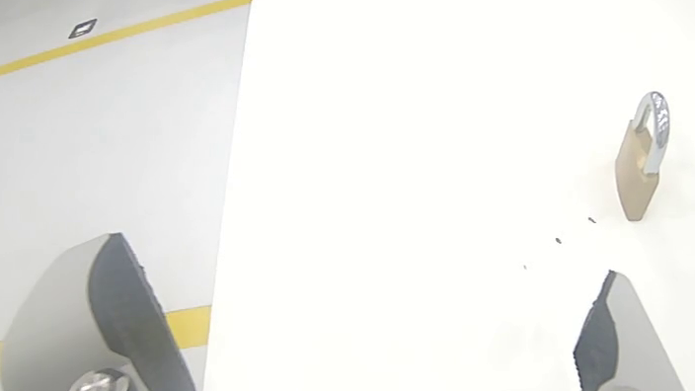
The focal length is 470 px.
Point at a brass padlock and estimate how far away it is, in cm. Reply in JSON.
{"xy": [642, 150], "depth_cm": 23.7}
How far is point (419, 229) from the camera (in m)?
0.286
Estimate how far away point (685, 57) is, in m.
0.315
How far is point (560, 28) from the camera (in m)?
0.355
